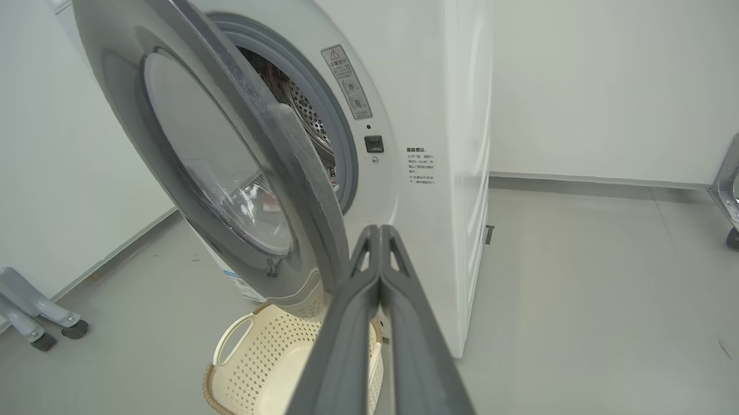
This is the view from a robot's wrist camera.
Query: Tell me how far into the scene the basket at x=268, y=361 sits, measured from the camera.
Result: Roughly 56.4 centimetres from the viewpoint.
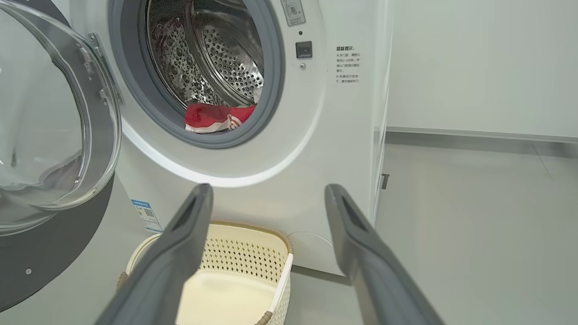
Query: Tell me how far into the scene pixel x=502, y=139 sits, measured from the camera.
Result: Roughly 102.1 centimetres from the viewpoint.
